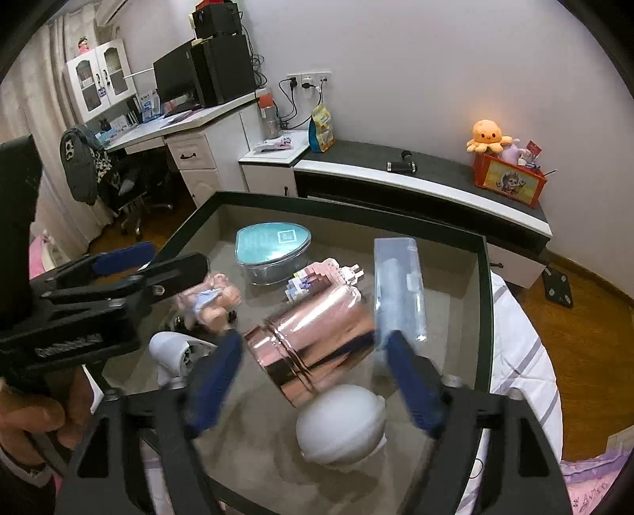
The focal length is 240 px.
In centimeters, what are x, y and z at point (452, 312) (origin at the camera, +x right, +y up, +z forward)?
(12.3, -3.6, 18.9)

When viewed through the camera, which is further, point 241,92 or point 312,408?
point 241,92

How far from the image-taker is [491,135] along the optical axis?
26.07 inches

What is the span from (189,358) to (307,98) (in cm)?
131.9

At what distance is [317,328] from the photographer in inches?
3.46

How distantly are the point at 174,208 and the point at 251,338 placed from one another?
6.633ft

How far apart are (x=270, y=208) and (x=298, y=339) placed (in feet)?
0.603

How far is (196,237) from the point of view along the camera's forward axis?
0.243 m

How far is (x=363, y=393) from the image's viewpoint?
10.5cm

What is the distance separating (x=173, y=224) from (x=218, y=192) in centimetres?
161.5

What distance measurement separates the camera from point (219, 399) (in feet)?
0.249

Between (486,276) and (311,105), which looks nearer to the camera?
(486,276)

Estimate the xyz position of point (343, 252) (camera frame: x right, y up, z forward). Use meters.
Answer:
(0.030, 0.019, 0.240)

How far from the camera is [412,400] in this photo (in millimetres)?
71

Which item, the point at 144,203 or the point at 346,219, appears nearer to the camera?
the point at 346,219

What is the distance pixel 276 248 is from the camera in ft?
0.689

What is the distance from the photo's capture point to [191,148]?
921 mm
